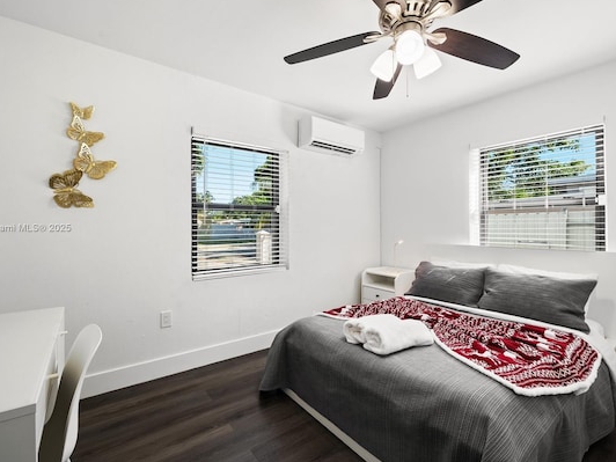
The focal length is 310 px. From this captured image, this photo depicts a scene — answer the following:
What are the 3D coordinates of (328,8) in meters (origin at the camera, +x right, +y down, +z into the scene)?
(0.12, -1.31, 1.84)

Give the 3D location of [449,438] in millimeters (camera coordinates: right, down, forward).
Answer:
(569, 837, 1300)

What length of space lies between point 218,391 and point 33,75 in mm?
2487

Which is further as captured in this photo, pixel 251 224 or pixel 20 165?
pixel 251 224

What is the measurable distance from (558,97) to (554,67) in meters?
0.32

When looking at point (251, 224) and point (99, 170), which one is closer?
point (99, 170)

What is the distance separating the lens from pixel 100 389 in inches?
86.8

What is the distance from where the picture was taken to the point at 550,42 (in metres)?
2.24

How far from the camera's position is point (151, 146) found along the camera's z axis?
2401 millimetres

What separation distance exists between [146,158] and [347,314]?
196 centimetres

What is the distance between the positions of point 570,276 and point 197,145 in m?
3.20

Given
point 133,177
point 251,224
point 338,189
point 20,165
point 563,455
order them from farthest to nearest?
point 338,189, point 251,224, point 133,177, point 20,165, point 563,455

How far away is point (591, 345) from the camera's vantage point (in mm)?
1924

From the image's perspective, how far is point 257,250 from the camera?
10.4 feet

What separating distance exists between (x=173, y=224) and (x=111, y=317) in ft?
2.70

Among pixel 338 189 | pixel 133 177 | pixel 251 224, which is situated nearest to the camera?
pixel 133 177

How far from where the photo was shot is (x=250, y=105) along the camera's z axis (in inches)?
117

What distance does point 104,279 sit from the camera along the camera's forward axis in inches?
87.2

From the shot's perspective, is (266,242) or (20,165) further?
(266,242)

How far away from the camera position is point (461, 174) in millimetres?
3447

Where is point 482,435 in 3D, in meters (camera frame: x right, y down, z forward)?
(0.65, 0.77, 1.22)

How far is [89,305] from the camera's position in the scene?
7.08ft

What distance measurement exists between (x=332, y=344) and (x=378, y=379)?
38cm
